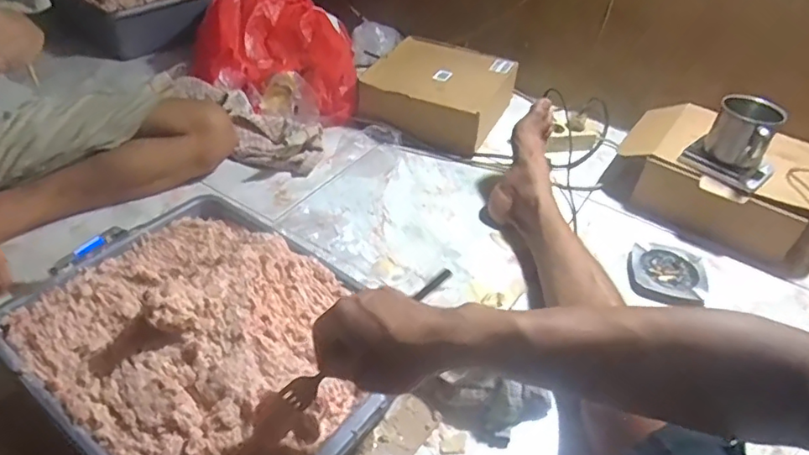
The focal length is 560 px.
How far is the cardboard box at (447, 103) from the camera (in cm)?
117.6
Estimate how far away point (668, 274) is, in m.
0.86
